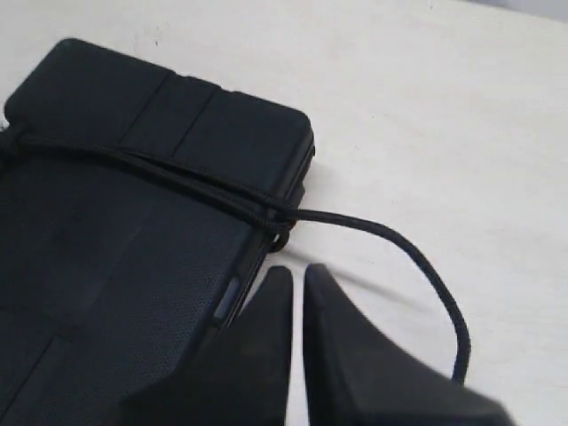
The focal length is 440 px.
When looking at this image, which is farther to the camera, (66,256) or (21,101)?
(21,101)

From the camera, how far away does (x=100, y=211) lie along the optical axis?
265 mm

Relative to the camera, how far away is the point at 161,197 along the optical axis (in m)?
0.267

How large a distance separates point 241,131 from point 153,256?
9.6cm

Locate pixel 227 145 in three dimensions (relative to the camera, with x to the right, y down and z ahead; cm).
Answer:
(-3.6, -3.2, 28.1)

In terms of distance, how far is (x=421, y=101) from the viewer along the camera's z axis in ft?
1.218

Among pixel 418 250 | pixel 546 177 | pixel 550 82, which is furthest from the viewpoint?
pixel 550 82

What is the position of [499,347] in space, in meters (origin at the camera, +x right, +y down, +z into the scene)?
(0.134, 0.095, 0.274)

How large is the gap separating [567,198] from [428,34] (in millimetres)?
189

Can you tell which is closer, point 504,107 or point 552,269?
point 552,269

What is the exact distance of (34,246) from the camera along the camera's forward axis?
0.257 meters

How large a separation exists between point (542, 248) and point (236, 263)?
0.212m

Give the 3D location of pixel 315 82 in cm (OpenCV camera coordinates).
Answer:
(2.8, -9.9, 38.8)

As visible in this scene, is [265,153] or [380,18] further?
[380,18]

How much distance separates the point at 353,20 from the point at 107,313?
1.108 ft

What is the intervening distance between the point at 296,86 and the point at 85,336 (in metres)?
0.258

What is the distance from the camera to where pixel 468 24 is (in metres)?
0.411

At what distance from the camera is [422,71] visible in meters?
0.387

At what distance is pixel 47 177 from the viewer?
0.914 feet

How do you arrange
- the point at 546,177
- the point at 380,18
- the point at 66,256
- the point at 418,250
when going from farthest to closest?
the point at 380,18
the point at 546,177
the point at 418,250
the point at 66,256

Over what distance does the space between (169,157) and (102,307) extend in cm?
9.7

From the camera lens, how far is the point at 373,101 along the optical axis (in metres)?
0.374

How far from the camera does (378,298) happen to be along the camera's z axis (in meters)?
0.293
